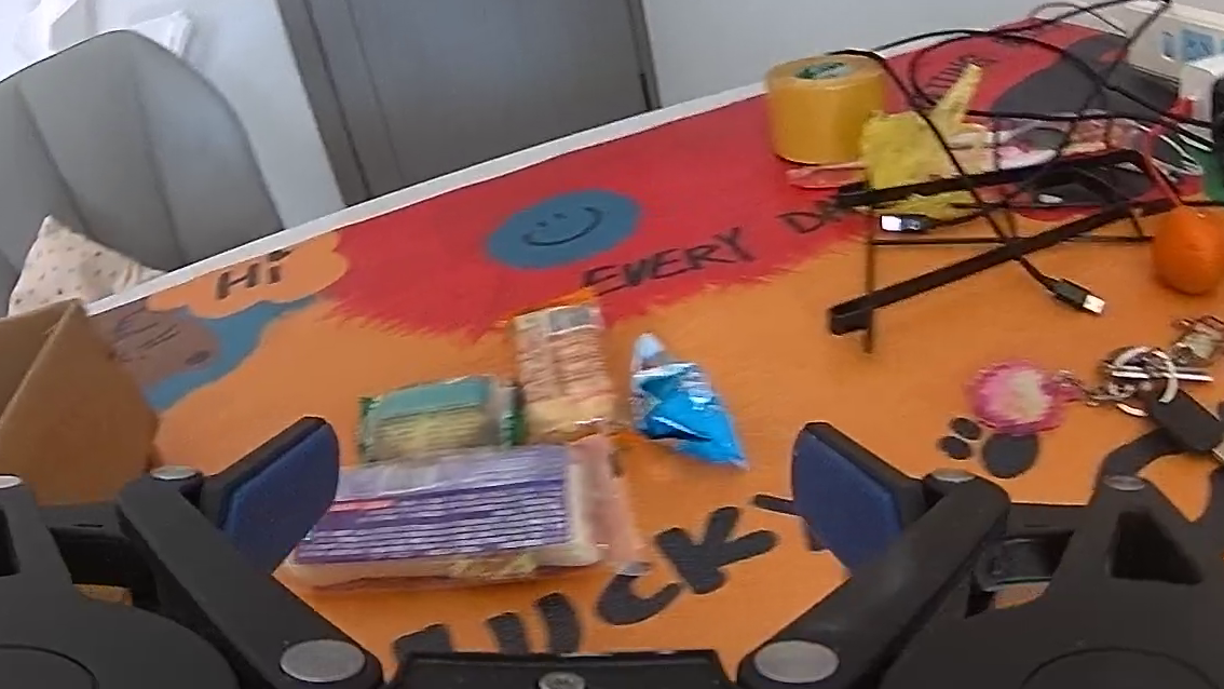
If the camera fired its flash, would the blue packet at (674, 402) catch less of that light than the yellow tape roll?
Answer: no
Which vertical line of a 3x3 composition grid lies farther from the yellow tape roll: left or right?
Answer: left
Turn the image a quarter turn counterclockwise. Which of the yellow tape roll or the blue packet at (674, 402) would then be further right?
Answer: the blue packet
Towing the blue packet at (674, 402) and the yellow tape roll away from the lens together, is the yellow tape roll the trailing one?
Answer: no
